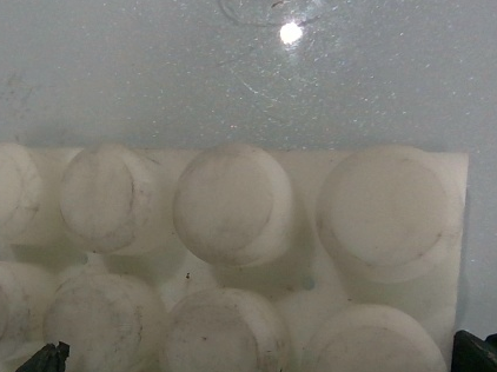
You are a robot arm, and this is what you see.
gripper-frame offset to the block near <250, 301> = 3 millimetres right / 11 millimetres up / 2 millimetres forward
